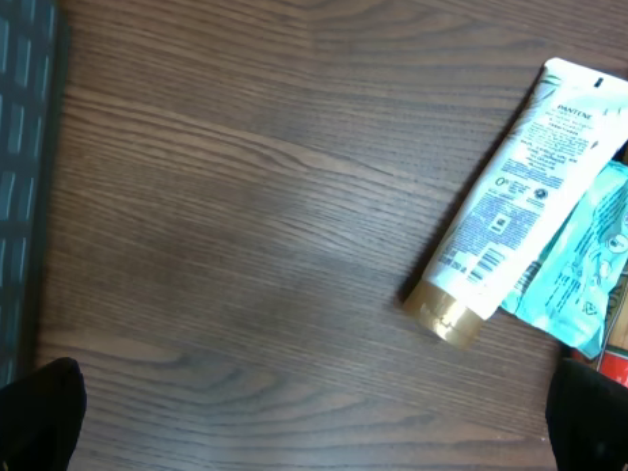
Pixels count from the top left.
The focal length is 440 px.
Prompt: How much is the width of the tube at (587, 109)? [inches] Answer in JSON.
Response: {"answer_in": 2.4}

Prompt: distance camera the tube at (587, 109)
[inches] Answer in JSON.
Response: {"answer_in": 11.3}

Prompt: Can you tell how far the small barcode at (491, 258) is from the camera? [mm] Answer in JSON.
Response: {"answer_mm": 272}

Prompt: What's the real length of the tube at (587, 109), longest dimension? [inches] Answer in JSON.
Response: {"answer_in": 8.1}

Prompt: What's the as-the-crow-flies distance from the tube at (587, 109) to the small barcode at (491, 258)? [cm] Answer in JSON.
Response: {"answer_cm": 12.1}

